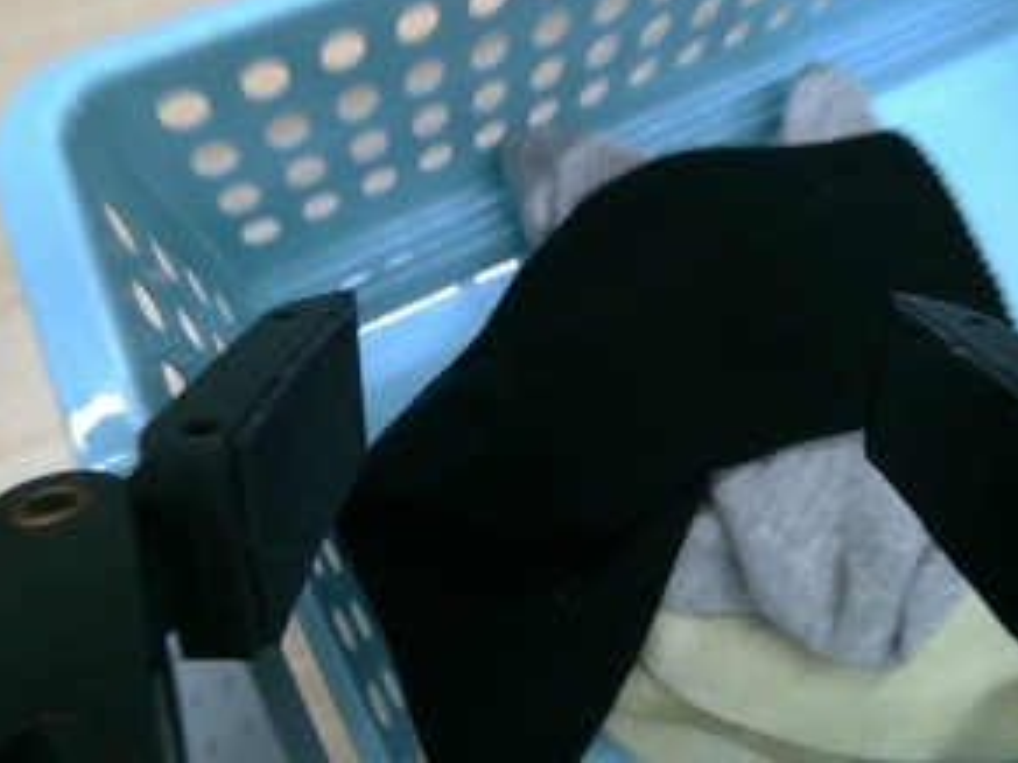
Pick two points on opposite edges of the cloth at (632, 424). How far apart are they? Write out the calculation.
Actual span ~ 16.7 cm
Endpoints: (400, 669), (902, 142)
Apparent span = sqrt((902 - 400)**2 + (669 - 142)**2) = 728 px
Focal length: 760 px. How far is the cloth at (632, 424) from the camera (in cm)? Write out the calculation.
Depth = focal length * actual span / apparent span = 760 * 16.7 / 728 = 17.4 cm
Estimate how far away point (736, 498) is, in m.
0.162
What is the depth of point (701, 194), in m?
0.174
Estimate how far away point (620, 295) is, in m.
0.169
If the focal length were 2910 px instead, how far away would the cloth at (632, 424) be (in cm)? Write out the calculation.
Depth = focal length * actual span / apparent span = 2910 * 16.7 / 728 = 66.8 cm
